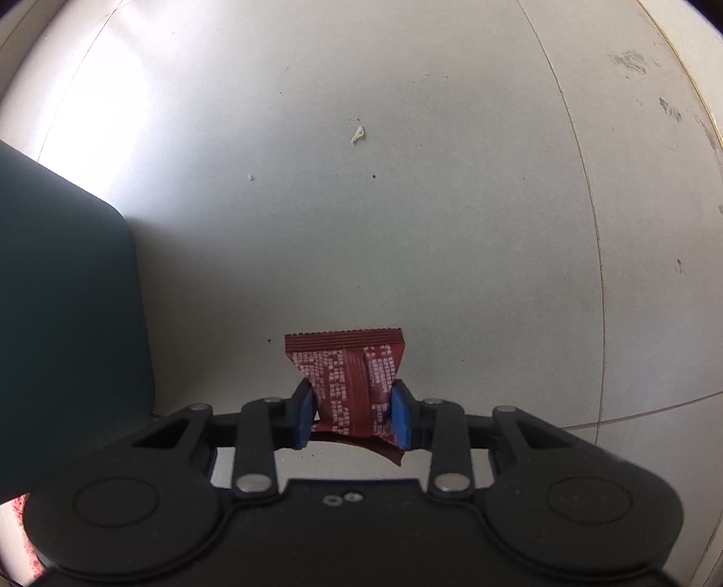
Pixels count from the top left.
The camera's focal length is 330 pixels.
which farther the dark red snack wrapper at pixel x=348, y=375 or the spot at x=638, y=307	the spot at x=638, y=307
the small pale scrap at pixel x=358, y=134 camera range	195 millimeters
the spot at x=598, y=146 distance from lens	185 millimeters
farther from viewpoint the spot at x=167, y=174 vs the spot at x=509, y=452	the spot at x=167, y=174
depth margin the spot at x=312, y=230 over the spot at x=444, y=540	151 millimeters
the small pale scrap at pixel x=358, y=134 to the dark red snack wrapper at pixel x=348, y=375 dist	154 millimeters
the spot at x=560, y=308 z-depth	181 millimeters
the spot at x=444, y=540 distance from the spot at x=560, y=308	181 millimeters
